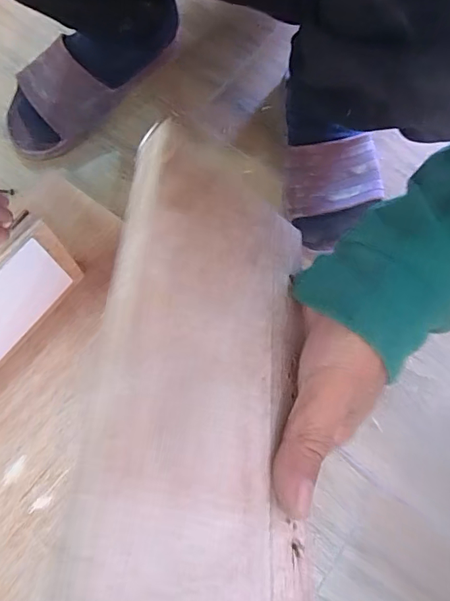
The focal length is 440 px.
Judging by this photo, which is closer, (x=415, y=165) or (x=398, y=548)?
(x=398, y=548)

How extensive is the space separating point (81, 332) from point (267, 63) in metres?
0.395

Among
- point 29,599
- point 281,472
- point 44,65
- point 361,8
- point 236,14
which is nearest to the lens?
point 361,8

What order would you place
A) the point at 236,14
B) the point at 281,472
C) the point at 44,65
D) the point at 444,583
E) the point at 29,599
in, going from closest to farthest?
1. the point at 281,472
2. the point at 29,599
3. the point at 444,583
4. the point at 44,65
5. the point at 236,14

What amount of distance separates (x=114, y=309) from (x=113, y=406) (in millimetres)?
41

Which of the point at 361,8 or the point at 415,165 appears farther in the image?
the point at 415,165

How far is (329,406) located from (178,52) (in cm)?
49.9

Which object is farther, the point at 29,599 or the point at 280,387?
the point at 29,599

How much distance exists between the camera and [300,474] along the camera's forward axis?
199 millimetres

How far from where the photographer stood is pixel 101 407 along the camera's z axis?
158mm

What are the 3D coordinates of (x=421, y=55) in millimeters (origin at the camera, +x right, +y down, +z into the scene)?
(73, -91, 165)

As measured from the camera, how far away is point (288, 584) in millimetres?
191

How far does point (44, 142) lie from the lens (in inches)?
19.27

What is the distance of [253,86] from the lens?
53.0 cm

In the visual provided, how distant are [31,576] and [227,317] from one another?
1.013ft

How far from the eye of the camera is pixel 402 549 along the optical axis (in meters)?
0.397

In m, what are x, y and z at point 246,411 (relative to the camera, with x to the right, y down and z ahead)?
(0.010, 0.052, 0.205)

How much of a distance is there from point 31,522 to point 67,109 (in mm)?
406

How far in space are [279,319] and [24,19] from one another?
56.0cm

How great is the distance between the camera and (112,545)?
0.136 m

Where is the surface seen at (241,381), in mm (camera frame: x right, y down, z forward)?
(8, 39, 210)

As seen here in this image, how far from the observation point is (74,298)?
425mm

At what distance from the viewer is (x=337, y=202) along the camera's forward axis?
0.461 m
